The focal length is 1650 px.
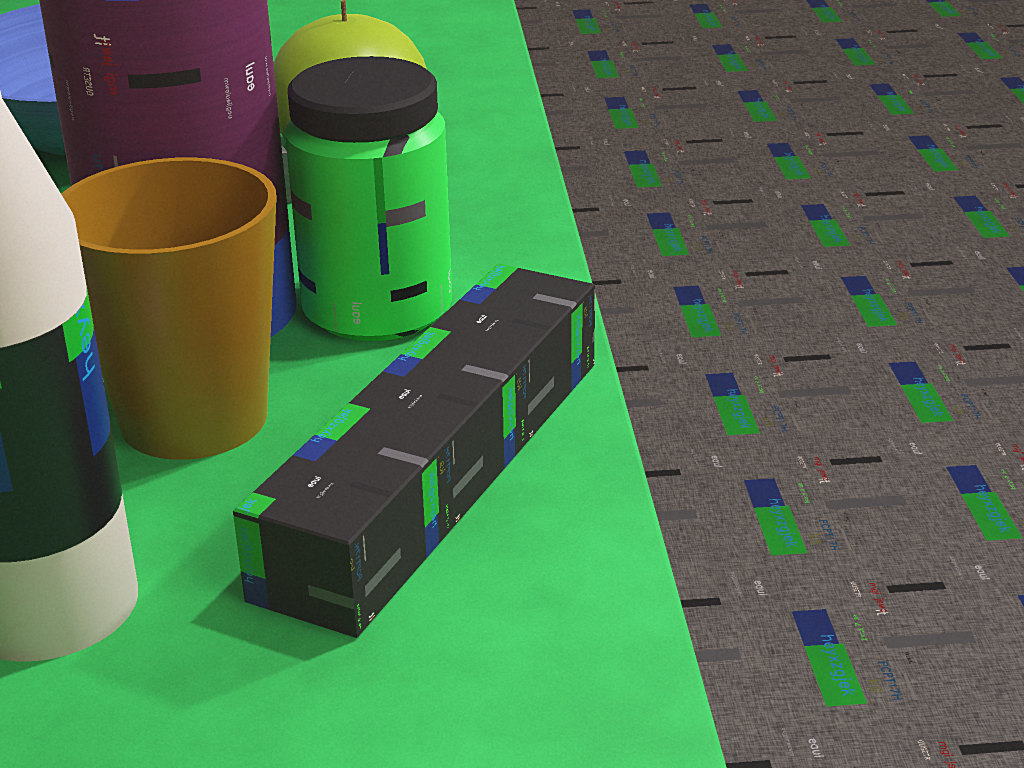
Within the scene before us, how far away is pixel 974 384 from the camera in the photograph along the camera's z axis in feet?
7.406

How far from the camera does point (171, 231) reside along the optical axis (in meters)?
0.647

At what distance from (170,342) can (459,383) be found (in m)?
0.105

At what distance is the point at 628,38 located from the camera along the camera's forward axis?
11.342 feet

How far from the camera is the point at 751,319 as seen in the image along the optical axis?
2.424m

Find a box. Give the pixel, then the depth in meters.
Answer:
(414, 450), 0.560 meters

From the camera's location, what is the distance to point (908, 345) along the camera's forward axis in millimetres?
2351

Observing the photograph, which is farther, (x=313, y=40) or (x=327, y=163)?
(x=313, y=40)

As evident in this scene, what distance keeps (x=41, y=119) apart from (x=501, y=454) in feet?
1.143

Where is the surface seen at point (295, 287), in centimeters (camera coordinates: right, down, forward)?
(-9.8, -4.4, 74.6)

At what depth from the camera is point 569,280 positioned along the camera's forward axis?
0.663 m

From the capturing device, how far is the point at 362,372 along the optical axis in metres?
0.681

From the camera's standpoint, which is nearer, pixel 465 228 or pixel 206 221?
pixel 206 221

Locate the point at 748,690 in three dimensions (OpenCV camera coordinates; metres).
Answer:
(0.250, 0.324, 1.742)

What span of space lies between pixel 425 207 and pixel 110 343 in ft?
0.478

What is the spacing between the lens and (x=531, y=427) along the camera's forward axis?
633mm

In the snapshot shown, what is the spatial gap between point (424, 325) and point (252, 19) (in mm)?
146

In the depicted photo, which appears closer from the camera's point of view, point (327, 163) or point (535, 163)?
point (327, 163)
